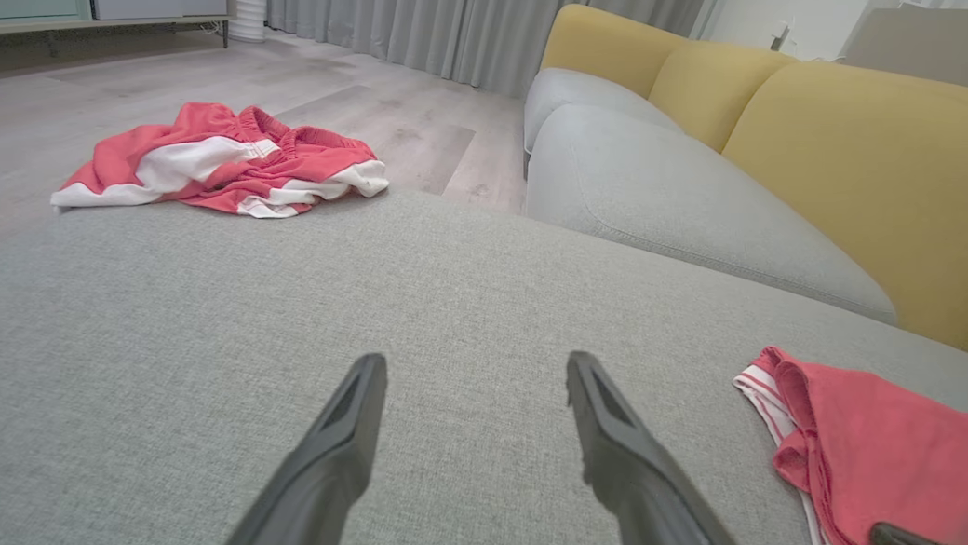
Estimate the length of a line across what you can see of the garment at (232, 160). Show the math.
Real span ~ 24.1 cm
Edge pixels: (94, 153), (384, 168)
Span in the image = sqrt((384 - 94)**2 + (168 - 153)**2) = 290 px
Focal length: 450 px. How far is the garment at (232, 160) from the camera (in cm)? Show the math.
Distance = focal length * real span / span in the image = 450 * 24.1 / 290 = 37.4 cm
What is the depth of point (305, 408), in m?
0.215
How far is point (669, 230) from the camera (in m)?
0.663
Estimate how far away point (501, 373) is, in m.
0.259
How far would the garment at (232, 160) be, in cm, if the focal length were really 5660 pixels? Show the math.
Distance = focal length * real span / span in the image = 5660 * 24.1 / 290 = 470.4 cm
